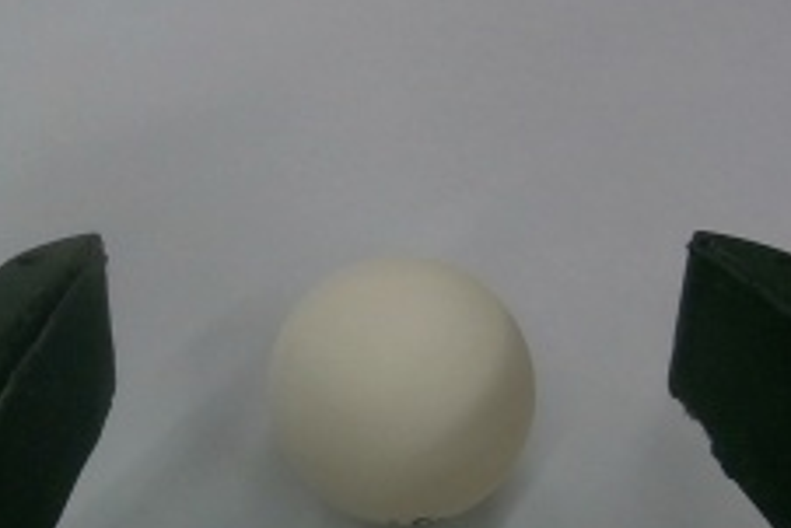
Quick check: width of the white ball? Approx. 37 millimetres
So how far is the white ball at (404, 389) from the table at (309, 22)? Approx. 133 millimetres
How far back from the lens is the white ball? Approx. 101 millimetres
